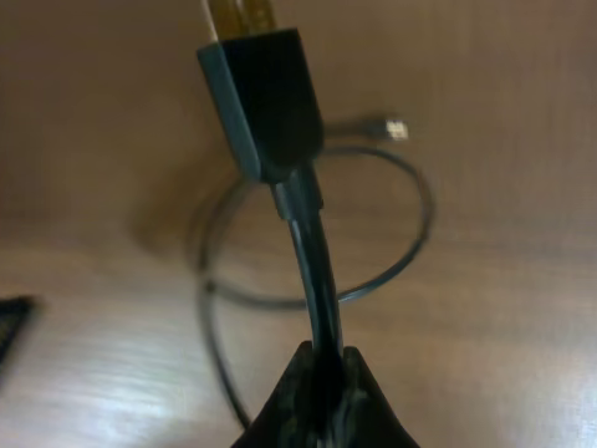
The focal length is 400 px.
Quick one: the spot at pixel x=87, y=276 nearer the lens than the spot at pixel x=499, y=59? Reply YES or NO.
NO
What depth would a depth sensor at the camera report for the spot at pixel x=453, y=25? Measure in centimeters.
32.1 cm
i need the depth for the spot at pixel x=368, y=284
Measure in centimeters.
35.6 cm
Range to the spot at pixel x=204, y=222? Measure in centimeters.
41.5 cm
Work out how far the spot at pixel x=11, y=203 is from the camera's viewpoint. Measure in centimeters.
51.1 cm
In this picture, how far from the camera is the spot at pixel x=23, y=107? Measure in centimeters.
49.8 cm
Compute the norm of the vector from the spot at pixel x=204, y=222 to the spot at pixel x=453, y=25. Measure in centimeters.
29.0 cm
